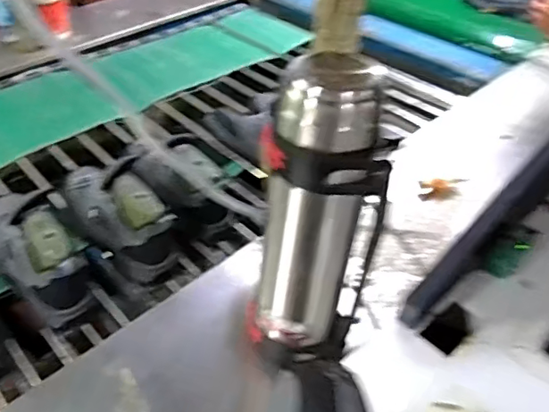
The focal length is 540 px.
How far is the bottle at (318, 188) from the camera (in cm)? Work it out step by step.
Opposite edges: (332, 52), (320, 357)
Physical size ≈ 34.0 cm
Size in the image = √((332 - 320)² + (357 - 52)²) = 305 px
Depth = focal length · physical size / size in the image = 540 · 34.0 / 305 = 60.2 cm
